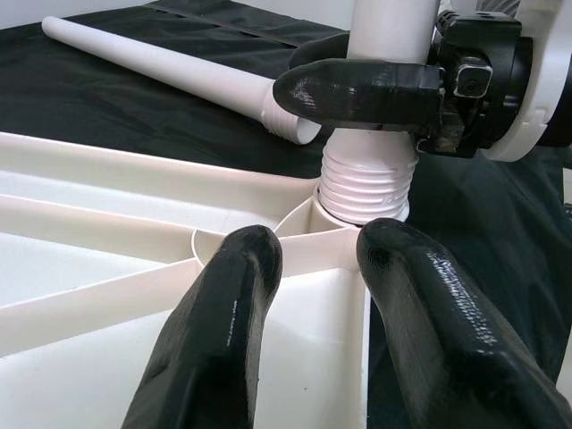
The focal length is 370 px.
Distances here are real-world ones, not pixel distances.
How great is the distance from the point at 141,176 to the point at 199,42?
0.28 meters

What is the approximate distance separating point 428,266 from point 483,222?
0.20m

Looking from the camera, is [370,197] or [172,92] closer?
[370,197]

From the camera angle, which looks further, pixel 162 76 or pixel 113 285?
pixel 162 76

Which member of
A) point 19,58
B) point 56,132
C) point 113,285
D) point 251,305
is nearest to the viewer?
point 251,305

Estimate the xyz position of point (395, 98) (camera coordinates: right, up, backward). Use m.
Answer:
(0.042, 0.044, -0.131)

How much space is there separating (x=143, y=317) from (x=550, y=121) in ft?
0.63

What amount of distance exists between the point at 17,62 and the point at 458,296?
1.474 ft

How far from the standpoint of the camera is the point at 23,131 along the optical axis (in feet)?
0.87

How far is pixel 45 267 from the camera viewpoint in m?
0.19

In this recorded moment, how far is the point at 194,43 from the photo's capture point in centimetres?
43.8

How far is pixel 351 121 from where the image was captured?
0.14 meters

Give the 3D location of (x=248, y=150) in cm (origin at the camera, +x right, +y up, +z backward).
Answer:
(-2.6, 5.1, -27.0)

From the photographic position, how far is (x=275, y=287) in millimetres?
91

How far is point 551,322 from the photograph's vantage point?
0.630 feet

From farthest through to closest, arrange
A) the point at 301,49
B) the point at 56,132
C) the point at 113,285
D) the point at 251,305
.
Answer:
1. the point at 56,132
2. the point at 301,49
3. the point at 113,285
4. the point at 251,305

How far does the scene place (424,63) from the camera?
14.5cm

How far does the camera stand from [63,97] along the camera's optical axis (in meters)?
0.31

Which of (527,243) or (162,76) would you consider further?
(162,76)

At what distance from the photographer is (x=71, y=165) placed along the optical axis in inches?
9.18

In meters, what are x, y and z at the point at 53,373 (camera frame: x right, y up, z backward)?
(-0.094, -0.064, -0.147)

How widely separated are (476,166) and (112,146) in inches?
11.19

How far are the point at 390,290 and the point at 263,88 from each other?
0.22m
